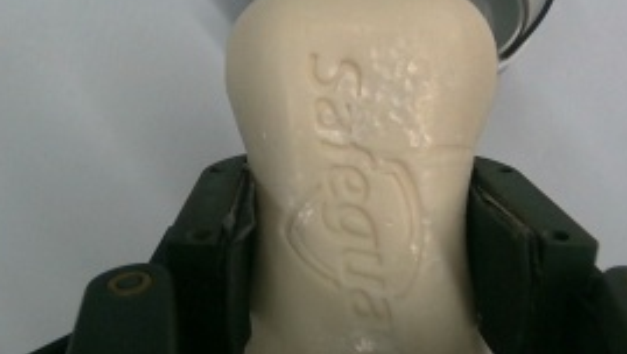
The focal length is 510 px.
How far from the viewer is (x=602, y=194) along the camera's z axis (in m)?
0.214

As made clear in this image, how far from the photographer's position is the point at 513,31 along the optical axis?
17.7 cm

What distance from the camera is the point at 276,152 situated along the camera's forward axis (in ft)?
0.271

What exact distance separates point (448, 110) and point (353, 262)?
29mm

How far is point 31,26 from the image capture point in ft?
0.686

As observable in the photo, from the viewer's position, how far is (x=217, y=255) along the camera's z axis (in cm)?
7.0

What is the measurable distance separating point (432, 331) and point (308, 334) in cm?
2.0

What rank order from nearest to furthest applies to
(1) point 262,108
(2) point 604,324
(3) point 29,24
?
(2) point 604,324 < (1) point 262,108 < (3) point 29,24

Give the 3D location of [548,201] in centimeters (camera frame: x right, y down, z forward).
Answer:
(3.8, 0.4, 8.2)

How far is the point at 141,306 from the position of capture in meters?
0.064

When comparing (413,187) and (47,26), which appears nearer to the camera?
(413,187)

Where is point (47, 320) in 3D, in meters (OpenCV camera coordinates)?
(-0.099, 0.053, 0.189)

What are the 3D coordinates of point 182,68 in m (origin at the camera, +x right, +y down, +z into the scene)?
(-0.054, -0.045, 0.211)

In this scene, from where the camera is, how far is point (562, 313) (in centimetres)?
7.1

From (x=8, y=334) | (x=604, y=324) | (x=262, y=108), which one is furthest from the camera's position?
(x=8, y=334)

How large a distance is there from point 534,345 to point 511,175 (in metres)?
0.031

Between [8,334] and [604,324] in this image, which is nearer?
[604,324]

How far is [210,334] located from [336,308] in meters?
0.020

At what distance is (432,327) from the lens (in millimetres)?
81

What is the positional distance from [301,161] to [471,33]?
36 millimetres

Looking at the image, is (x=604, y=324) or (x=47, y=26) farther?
(x=47, y=26)

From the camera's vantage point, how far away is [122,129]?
0.204 meters
